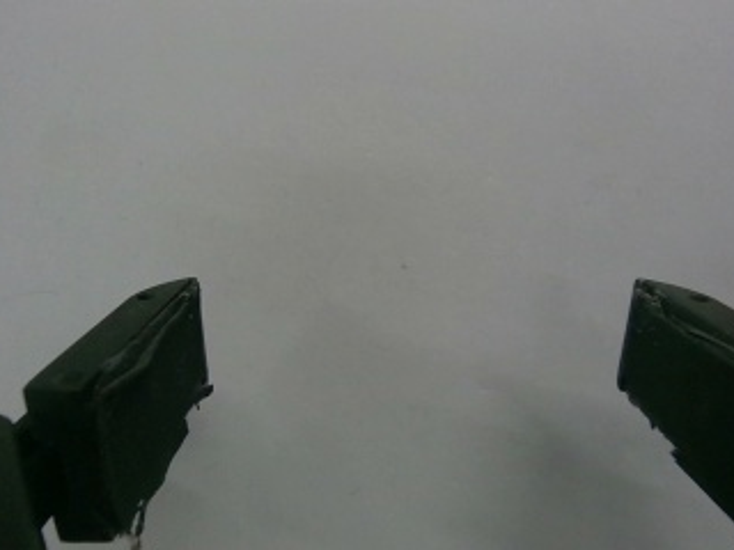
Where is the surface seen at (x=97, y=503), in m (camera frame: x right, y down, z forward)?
(-0.035, 0.030, 0.064)

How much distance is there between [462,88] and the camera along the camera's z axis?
180 mm

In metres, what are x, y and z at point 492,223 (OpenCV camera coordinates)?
(0.038, -0.016, 0.153)

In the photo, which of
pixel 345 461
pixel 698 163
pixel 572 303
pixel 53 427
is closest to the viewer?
pixel 53 427

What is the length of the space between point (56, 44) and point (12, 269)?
9.9cm

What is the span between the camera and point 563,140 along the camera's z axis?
0.17 metres

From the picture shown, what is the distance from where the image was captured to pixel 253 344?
0.434 feet

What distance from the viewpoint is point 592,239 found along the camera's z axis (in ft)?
0.49

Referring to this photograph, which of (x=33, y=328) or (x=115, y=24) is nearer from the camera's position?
(x=33, y=328)

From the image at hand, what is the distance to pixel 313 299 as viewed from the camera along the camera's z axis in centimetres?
13.9

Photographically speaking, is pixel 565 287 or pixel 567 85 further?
pixel 567 85

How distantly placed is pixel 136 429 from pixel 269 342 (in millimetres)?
64

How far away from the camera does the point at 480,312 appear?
0.456 ft

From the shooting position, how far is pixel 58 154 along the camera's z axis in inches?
6.37

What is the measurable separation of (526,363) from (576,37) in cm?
13.8

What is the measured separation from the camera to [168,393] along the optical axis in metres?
0.08

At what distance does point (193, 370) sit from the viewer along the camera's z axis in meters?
0.09

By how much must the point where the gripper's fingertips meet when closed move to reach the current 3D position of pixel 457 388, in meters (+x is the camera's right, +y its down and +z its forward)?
(0.014, 0.023, 0.016)

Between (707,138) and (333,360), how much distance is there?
15.0cm

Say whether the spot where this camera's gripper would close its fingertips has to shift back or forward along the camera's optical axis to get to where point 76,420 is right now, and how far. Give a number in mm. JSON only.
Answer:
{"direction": "back", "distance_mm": 52}

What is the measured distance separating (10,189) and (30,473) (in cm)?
12.9

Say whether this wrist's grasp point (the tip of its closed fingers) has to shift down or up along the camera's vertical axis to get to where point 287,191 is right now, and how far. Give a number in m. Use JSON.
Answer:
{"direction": "up", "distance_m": 0.033}

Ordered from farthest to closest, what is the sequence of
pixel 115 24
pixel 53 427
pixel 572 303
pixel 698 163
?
pixel 115 24 > pixel 698 163 > pixel 572 303 > pixel 53 427

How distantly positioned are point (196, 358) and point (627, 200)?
0.14 meters

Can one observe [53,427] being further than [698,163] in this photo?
No

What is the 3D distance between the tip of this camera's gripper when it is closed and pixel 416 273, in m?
0.03

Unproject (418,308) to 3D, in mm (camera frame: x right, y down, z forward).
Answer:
(14, 9, 139)
